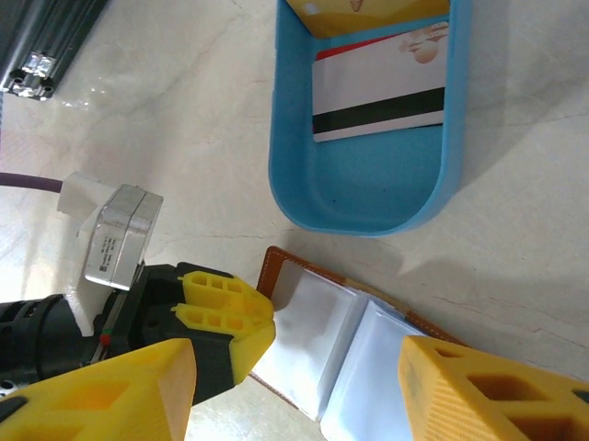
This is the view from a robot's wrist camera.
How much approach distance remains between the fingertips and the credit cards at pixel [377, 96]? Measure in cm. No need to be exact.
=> About 16 cm.
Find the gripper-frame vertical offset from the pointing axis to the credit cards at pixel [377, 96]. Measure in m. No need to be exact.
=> 0.04 m up.
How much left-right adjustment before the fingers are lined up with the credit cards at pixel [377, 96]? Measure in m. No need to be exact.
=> 0.05 m right.
